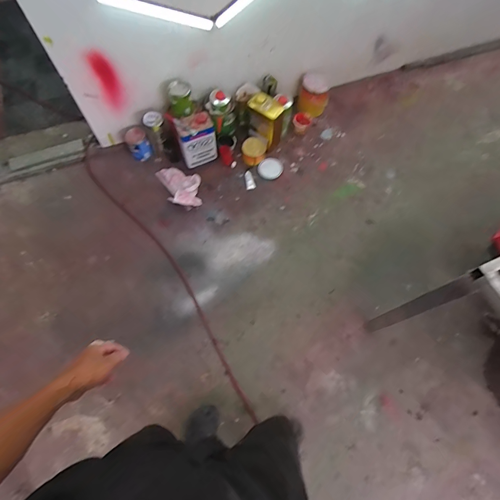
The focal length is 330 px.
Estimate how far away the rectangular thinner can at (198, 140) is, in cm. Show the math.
Endpoints: (192, 113), (206, 164)
Physical span ≈ 25.3 cm
Span in pixels = sqrt((206 - 192)^2 + (164 - 113)^2) = 53 px
Distance = focal length * physical span / span in pixels = 330 * 25.3 / 53 = 157.5 cm
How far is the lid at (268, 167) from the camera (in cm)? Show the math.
Endpoints: (257, 169), (283, 169)
Physical span ≈ 13.6 cm
Span in pixels = 283 - 257 = 26 px
Distance = focal length * physical span / span in pixels = 330 * 13.6 / 26 = 172.6 cm
